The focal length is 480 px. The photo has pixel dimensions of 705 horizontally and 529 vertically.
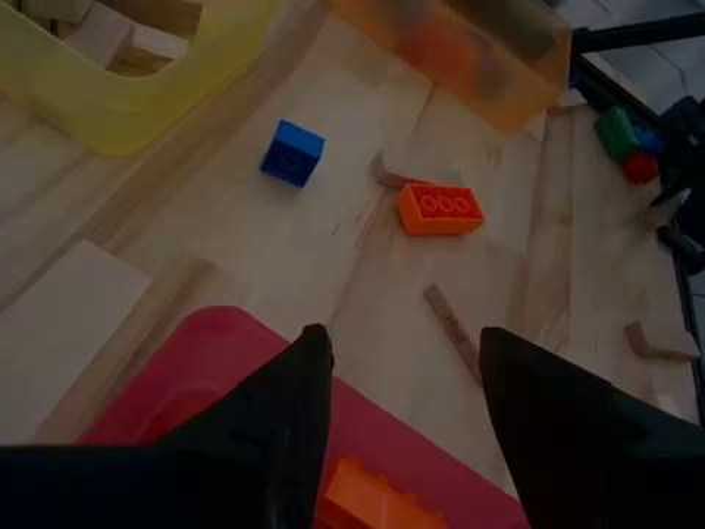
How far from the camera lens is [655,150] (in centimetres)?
58.1

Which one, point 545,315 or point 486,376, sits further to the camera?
point 545,315

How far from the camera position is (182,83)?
27.6cm

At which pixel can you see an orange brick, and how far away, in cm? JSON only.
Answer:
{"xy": [441, 209], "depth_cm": 35.0}

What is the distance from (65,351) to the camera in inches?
8.50

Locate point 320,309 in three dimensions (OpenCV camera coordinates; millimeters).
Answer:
(-19, 27, 287)

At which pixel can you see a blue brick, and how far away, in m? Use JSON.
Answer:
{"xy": [291, 155], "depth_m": 0.306}

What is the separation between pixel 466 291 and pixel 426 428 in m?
0.112

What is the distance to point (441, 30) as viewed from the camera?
44.2cm

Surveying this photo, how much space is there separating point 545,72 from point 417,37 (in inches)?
6.93

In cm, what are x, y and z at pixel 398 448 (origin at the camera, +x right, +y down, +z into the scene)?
(2.0, 8.1, 20.7)

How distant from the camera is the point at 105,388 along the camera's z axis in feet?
0.707

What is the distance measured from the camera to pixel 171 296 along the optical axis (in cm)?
25.0

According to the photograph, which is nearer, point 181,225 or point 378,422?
point 378,422

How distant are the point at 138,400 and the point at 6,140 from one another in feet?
0.559

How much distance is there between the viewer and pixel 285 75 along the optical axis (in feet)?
1.252

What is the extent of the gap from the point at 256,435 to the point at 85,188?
0.247 metres

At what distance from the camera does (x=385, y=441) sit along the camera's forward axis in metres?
0.207

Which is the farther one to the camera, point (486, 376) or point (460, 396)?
point (460, 396)
